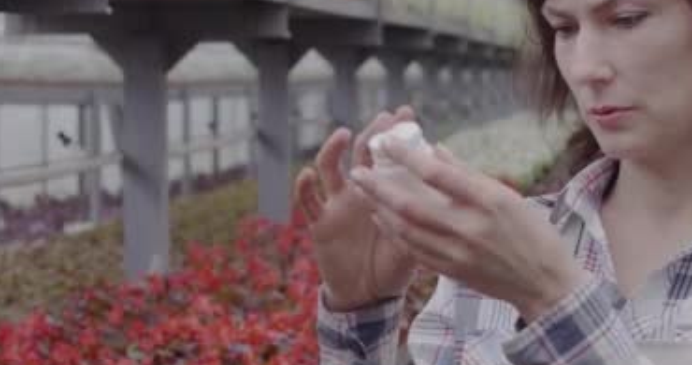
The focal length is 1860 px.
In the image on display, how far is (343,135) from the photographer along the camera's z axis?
5.40 ft

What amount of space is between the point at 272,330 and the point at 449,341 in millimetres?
3990

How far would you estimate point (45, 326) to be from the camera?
6.19m

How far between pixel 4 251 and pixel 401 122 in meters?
9.59

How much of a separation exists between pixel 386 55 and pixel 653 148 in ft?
53.6

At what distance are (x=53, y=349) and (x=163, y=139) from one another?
139 inches

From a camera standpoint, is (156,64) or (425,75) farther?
(425,75)

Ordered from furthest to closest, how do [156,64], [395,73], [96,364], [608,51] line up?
1. [395,73]
2. [156,64]
3. [96,364]
4. [608,51]

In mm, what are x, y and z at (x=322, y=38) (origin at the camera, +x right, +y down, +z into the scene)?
(-169, -1040, 13403)

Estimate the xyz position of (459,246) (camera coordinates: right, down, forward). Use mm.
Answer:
(88, 49, 1438)

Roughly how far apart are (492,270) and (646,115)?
1.17 feet

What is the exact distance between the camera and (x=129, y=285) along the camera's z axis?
7.79 meters

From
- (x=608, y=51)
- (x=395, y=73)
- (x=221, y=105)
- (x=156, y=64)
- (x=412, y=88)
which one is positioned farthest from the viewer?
(x=412, y=88)

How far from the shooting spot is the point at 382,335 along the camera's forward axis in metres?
1.75

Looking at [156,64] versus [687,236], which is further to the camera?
[156,64]

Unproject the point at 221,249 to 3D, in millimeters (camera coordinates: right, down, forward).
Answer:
(-606, 328, 9079)

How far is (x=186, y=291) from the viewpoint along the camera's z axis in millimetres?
7766

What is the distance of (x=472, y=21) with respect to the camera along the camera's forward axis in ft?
72.2

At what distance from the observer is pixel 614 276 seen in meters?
1.79

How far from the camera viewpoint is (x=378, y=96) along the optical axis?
102 ft

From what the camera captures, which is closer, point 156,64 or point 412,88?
point 156,64

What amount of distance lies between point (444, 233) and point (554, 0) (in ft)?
1.24

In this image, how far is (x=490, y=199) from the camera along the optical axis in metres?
1.42
